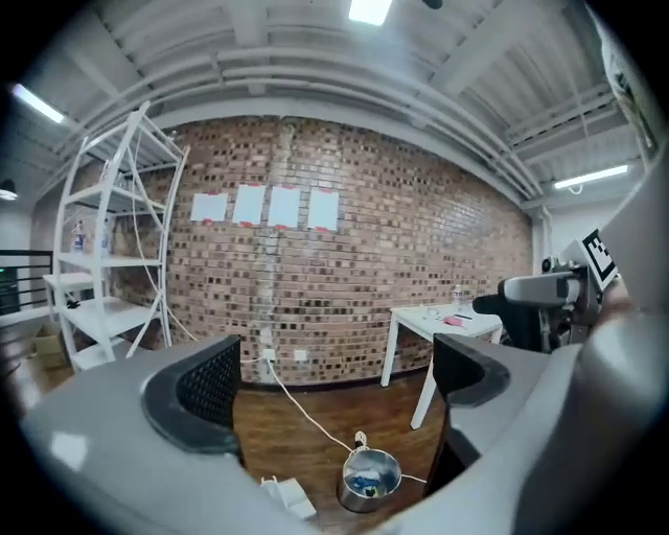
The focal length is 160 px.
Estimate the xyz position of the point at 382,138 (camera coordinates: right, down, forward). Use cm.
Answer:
(41.4, -117.4, 124.9)

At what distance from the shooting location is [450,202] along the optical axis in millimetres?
1422

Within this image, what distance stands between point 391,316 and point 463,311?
628 millimetres

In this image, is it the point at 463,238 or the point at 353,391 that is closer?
the point at 353,391

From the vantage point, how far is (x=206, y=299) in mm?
960

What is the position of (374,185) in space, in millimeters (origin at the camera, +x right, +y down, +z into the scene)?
(305, -642, 1233)

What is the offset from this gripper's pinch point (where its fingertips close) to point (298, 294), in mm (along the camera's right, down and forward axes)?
(-296, 180, 1000)

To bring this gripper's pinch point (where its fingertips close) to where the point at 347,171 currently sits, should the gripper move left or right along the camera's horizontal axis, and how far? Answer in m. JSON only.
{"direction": "right", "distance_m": 0.067}

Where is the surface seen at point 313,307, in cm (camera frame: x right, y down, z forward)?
(-18.6, 33.8, 113.1)

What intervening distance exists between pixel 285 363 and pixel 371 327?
2.436 feet

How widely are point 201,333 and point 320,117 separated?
207.3 cm

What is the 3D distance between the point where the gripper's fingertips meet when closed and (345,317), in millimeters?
1138

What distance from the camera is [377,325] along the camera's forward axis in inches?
48.91

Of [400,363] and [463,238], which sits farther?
[463,238]

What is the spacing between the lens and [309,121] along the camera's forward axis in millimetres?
1108

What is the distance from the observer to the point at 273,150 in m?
1.06

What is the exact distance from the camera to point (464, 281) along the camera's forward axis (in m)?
1.47

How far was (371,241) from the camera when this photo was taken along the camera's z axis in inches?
48.30

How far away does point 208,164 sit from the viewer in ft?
3.10

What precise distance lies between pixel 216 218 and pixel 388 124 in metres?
1.78

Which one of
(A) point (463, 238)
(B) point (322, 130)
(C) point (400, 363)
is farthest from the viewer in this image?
(A) point (463, 238)

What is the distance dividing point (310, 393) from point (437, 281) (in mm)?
1523

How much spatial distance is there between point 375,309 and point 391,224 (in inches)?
28.36

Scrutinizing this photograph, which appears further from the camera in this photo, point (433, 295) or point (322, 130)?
point (433, 295)

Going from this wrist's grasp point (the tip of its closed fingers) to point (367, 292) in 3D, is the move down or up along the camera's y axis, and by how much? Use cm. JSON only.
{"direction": "down", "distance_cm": 18.4}

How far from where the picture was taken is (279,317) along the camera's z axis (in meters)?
1.08

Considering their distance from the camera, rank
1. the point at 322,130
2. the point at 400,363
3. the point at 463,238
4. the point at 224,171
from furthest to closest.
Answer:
the point at 463,238
the point at 400,363
the point at 322,130
the point at 224,171
